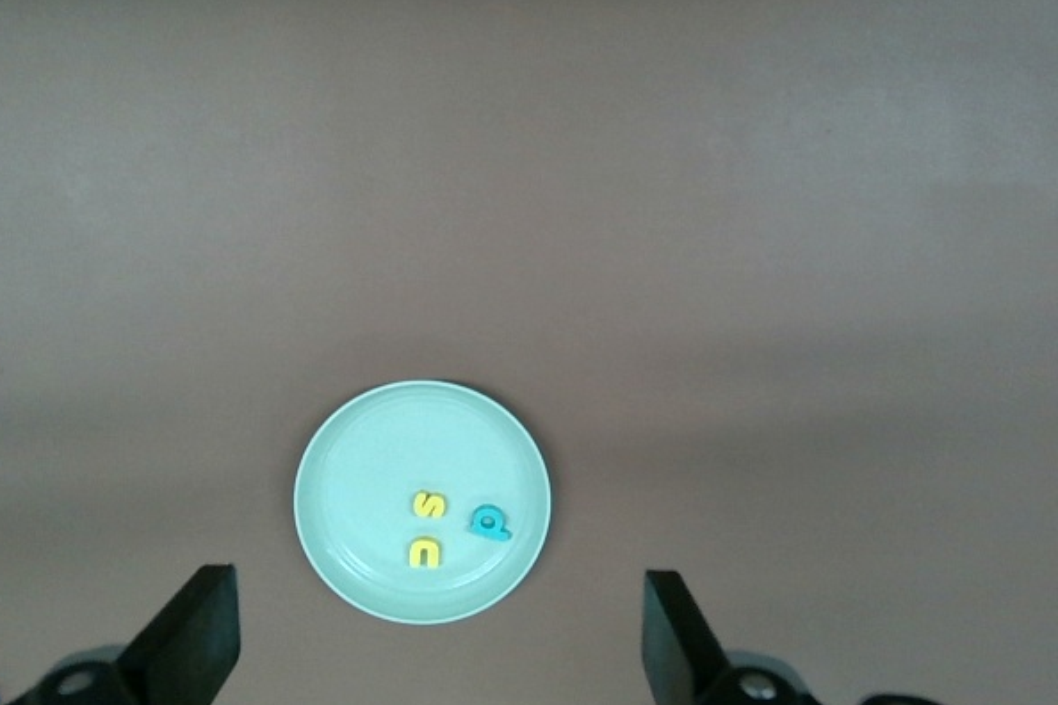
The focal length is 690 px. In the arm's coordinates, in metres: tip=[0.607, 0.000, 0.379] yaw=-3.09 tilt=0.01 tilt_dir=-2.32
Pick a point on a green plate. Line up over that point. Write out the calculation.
Green plate: pixel (421, 499)
Going straight down, the gripper lands at: (469, 358)
Gap right in the picture ≈ -0.041 m
Gap up in the picture ≈ -0.113 m
Picture right, in the arm's axes = (cos(yaw), sin(yaw)) = (cos(-3.09), sin(-3.09)) = (-0.999, -0.052)
Picture up, in the arm's axes = (-sin(yaw), cos(yaw)) = (0.052, -0.999)
Move = gap right * picture right + gap up * picture up = -0.041 * (-0.999, -0.052) + (-0.113) * (0.052, -0.999) = (0.035, 0.115) m
Goal = tip + move = (0.607, 0.000) + (0.035, 0.115) = (0.642, 0.115) m
Distance to move = sqrt(0.035^2 + 0.115^2) = 0.120 m
Already lined up (within 0.02 m)? 0.120 >= 0.02, so no
